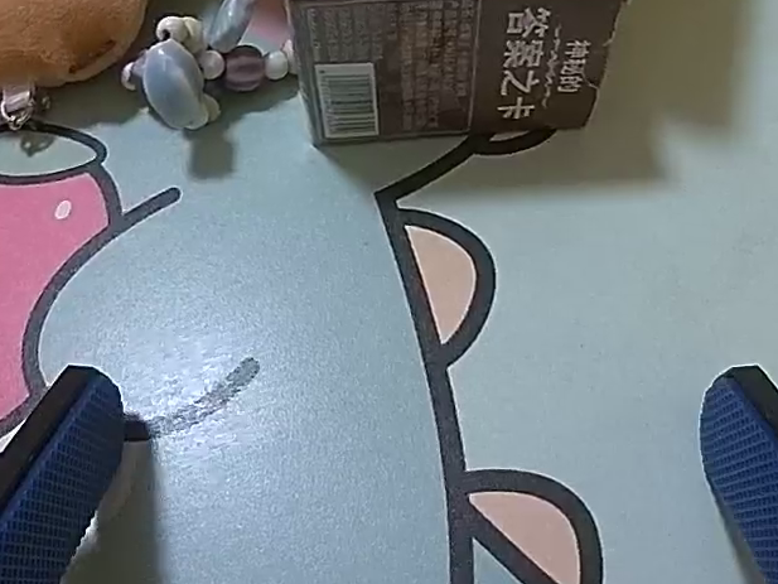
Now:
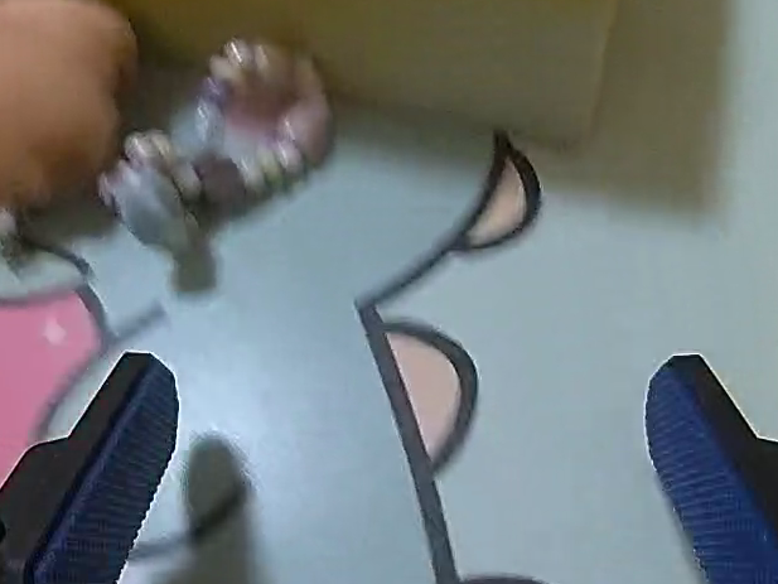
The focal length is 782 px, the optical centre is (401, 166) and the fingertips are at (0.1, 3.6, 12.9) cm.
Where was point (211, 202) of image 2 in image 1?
[234, 90]
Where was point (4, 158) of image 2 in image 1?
[29, 32]
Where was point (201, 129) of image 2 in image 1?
[230, 15]
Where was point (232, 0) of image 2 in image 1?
out of view
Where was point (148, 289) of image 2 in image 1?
[163, 171]
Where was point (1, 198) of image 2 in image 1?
[22, 75]
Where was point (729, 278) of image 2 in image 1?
[751, 199]
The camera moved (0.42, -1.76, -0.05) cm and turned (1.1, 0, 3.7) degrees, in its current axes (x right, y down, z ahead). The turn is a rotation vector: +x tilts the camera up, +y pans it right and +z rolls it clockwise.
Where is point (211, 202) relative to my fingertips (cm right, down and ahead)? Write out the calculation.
Match in image 1: (234, 90)
Lens distortion: small
Without the rotation = (234, 90) rotated by (-1.1, 0, -3.7) degrees = (230, 116)
Shift in y = 116 - 202 = -86 px
Pixels from centre = 116 - 166 = -50 px
Depth = (focal length * move down - pixels from centre * move ahead) / shift = (782 * (-1.76) - (-50) * (-0.05)) / (-86) = (-1376.32 - 2.5) / (-86) = -1378.82 / (-86) = 16.0 cm
Right of the camera = (x - centre x) * depth / focal length = (211 - 401) * 16.0 / 782 = -3.9 cm
Down from the camera = (y - centre y) * depth / focal length = (202 - 166) * 16.0 / 782 = 0.7 cm
From the fingertips = (right, down, depth) - fingertips = (-3.9, 0.7, 16.0) - (0.1, 3.6, 12.9) = (-4.0, -2.9, 3.1) cm
Between the fingers? no
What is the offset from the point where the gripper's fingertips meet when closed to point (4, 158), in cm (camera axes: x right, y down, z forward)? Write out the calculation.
Match in image 1: (29, 32)
Lens distortion: too large to triangulate
Depth ≈ 14.5 cm
Right of the camera ≈ -8.1 cm
Down from the camera ≈ -0.2 cm
From the fingertips = (right, down, depth) - fingertips = (-8.1, -0.2, 14.5) - (0.1, 3.6, 12.9) = (-8.2, -3.8, 1.6) cm
Between the fingers? no
